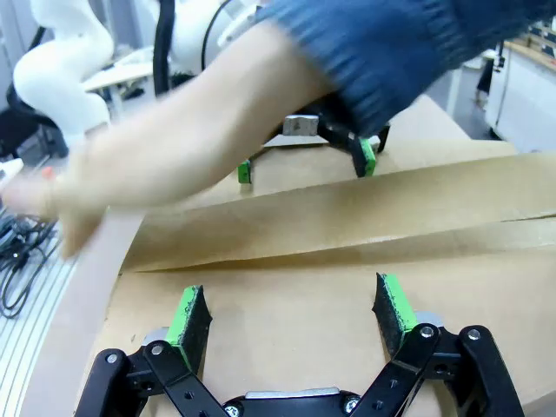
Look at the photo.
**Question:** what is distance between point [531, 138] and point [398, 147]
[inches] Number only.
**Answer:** 81.0

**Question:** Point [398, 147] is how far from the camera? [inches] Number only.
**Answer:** 18.4

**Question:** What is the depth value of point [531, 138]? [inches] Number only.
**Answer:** 66.1

